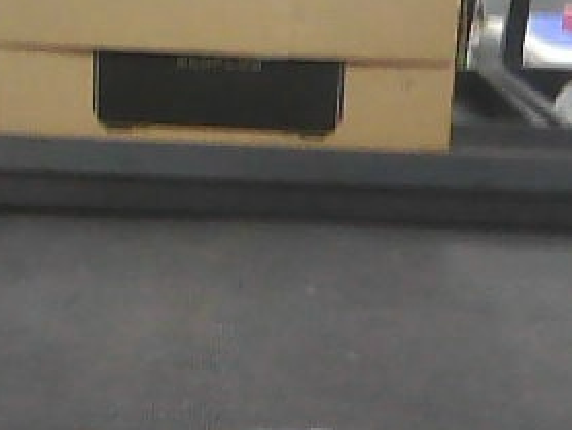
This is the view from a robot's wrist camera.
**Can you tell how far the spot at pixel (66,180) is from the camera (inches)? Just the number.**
39.4

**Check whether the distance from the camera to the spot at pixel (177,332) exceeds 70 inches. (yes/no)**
no

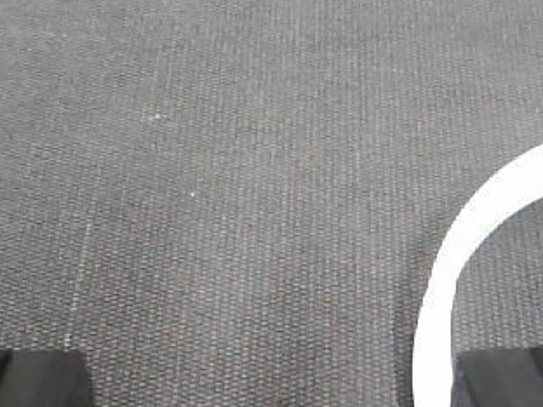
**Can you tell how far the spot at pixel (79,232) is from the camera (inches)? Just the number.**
11.0

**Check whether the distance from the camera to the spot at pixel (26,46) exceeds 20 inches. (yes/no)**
no

